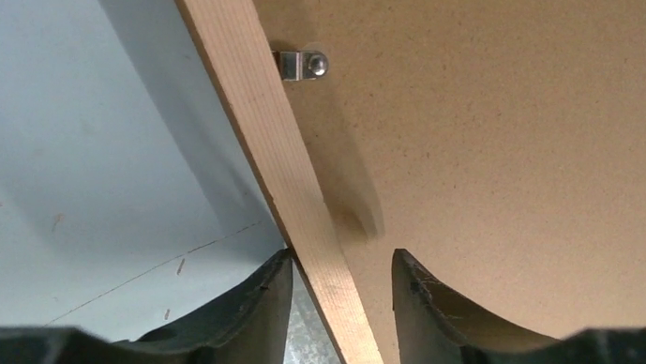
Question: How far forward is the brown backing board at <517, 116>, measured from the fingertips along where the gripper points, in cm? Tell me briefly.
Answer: 5.1 cm or so.

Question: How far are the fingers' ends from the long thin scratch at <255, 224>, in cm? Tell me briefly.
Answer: My estimate: 3.3 cm.

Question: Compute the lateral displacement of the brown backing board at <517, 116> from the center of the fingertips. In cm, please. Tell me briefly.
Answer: Around 7.1 cm right.

